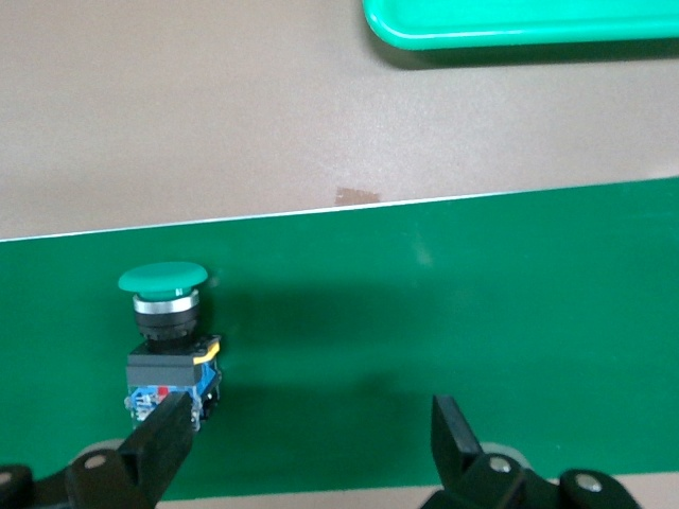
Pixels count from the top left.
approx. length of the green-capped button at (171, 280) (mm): 41
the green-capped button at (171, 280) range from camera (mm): 194
